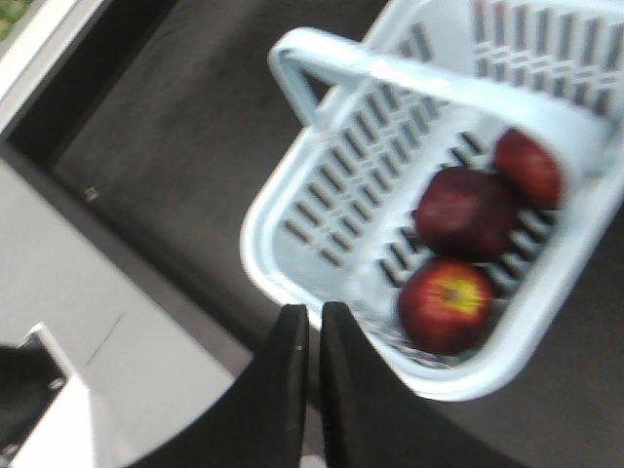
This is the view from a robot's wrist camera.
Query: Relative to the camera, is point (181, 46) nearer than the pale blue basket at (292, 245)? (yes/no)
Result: No.
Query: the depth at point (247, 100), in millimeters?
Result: 630 millimeters or so.
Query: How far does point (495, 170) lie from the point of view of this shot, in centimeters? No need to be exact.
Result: That's 40 centimeters.
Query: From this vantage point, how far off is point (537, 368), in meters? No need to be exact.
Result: It's roughly 0.38 meters from the lens.
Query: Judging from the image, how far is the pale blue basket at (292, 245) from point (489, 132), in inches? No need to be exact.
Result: approx 9 inches
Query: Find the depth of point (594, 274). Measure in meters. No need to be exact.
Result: Estimated at 0.39 meters.
